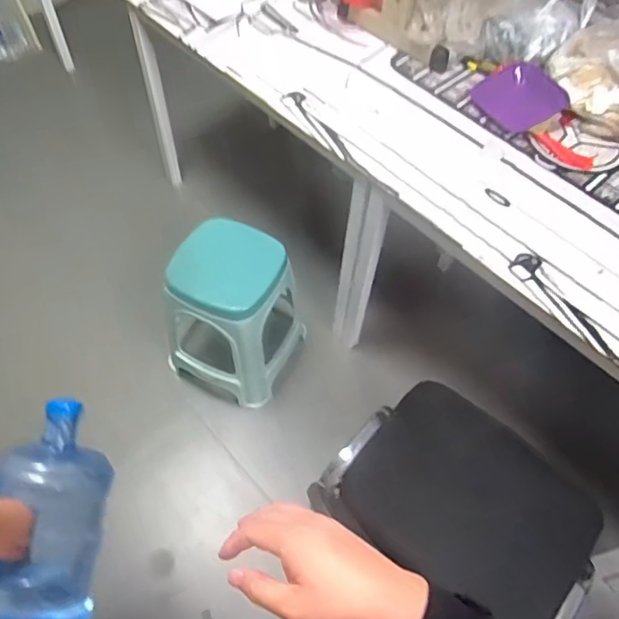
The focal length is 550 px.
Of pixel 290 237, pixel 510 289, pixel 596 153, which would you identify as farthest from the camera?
pixel 290 237

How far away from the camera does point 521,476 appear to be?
4.263 feet

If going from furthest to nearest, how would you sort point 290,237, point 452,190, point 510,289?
point 290,237 > point 452,190 > point 510,289

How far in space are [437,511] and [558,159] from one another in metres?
0.938

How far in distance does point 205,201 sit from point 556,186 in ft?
4.857

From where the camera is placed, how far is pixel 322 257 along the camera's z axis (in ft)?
7.447

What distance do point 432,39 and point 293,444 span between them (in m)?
1.248

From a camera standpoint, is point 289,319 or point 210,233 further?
point 289,319

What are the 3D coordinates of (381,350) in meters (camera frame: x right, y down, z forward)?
(0.241, 0.138, 1.851)

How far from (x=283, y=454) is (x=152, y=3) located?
1.436 metres

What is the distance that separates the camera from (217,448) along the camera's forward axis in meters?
1.715

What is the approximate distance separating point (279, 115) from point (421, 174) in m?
0.394

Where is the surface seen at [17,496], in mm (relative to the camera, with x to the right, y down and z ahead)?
(-441, 283, 834)

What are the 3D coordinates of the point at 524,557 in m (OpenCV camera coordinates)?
(0.500, 0.576, 1.280)

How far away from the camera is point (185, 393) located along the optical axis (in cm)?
180.5

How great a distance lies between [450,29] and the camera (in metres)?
1.500

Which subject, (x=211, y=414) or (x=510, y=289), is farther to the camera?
(x=211, y=414)

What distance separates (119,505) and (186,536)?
0.689 ft

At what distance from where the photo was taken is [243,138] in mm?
2164

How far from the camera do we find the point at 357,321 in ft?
5.984

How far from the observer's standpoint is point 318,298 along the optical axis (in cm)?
239.1

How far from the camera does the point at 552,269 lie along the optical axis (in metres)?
1.157

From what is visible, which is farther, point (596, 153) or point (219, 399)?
point (219, 399)
